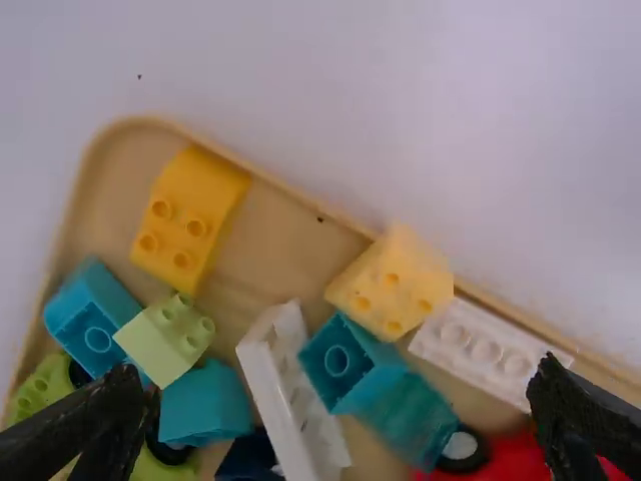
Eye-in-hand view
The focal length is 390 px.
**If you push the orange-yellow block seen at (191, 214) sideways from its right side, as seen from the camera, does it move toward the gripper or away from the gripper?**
away from the gripper

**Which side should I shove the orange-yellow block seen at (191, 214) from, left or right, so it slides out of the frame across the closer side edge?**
right

